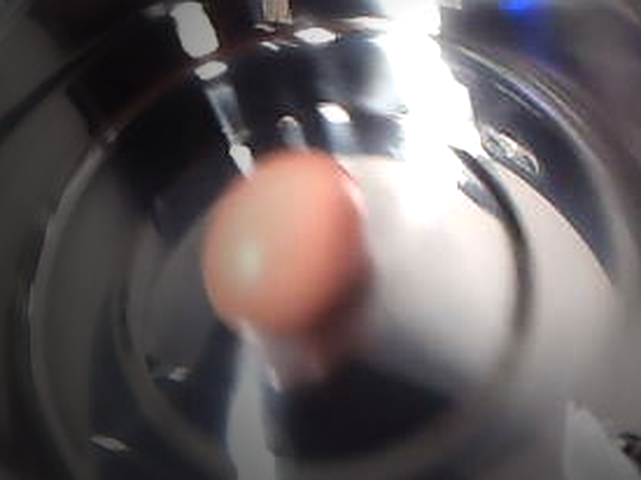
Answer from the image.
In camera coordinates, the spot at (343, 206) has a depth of 0.295 m.
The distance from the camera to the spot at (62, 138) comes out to 0.310 m.
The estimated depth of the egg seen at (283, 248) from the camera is 0.288 m.
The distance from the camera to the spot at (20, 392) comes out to 0.287 m.
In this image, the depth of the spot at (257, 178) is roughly 0.303 m.
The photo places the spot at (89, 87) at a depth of 0.315 m.
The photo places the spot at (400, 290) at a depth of 0.346 m.
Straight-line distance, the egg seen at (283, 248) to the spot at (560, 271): 0.090 m.
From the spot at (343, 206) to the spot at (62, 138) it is 0.088 m.
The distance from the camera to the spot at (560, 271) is 0.324 m.
